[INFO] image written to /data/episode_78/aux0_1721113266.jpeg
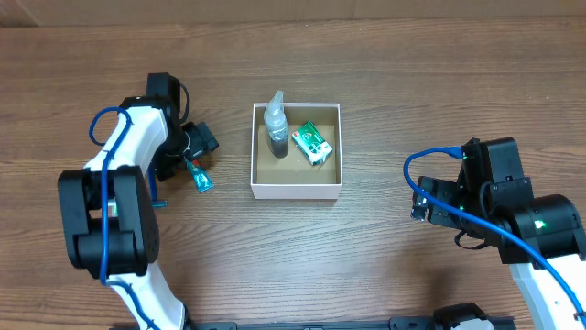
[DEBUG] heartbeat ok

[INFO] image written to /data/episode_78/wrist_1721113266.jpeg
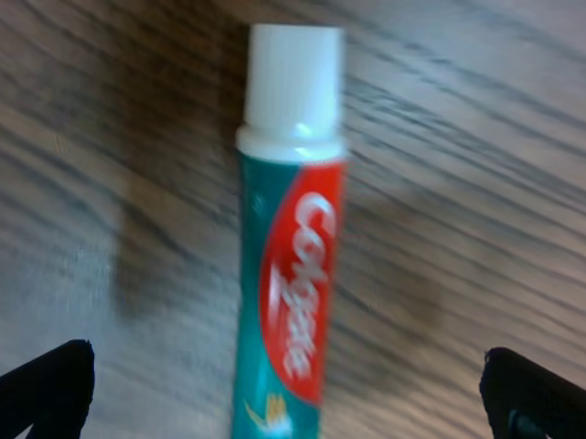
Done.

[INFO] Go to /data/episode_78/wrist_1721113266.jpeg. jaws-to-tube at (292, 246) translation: right: 0.1 cm / up: 3.2 cm / back: 0.0 cm
